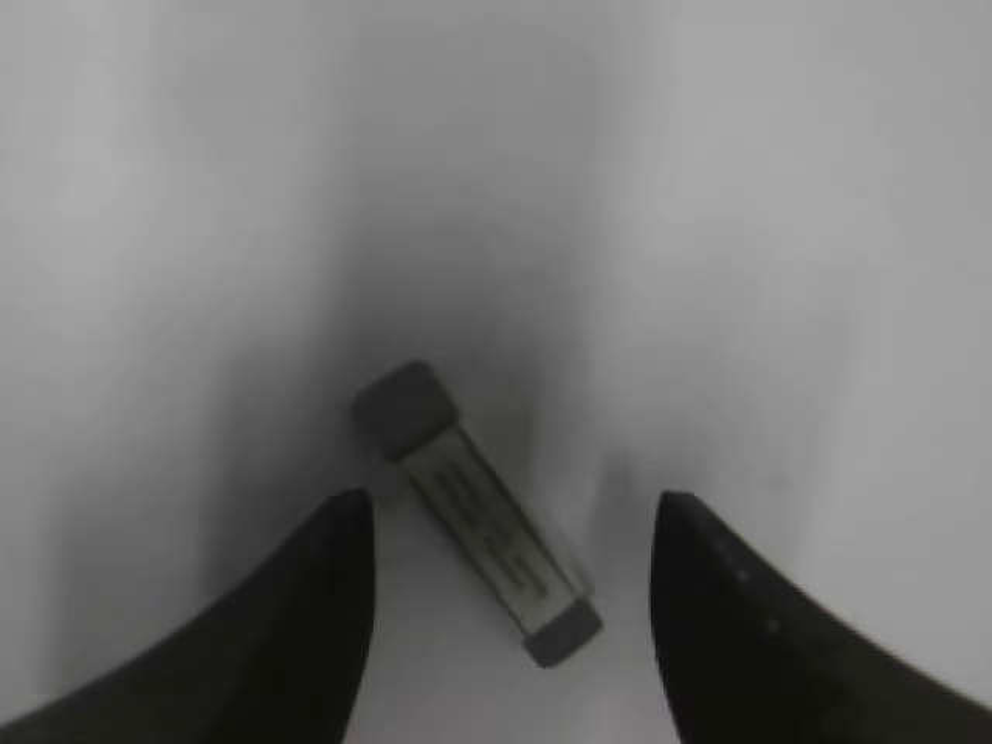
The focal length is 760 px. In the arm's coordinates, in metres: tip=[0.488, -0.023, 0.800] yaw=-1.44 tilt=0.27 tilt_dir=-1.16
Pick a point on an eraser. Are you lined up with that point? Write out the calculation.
Eraser: at (473, 527)
Where the gripper would land: (477, 477)
Error right in the picture ~ -0.001 m
Error up in the picture ~ -0.009 m
Picture right, in the arm's axes = (cos(yaw), sin(yaw)) = (cos(-1.44), sin(-1.44)) = (0.130, -0.991)
Picture up, in the arm's axes = (-sin(yaw), cos(yaw)) = (0.991, 0.130)
Move = error right * picture right + error up * picture up = -0.001 * (0.130, -0.991) + (-0.009) * (0.991, 0.130) = (-0.009, 0.000) m
Target = tip + move = (0.488, -0.023) + (-0.009, 0.000) = (0.479, -0.023) m
Length of the move = sqrt((-0.009)**2 + 0.000**2) = 0.009 m
Lined up (within 0.02 m)? 0.009 < 0.02, so yes
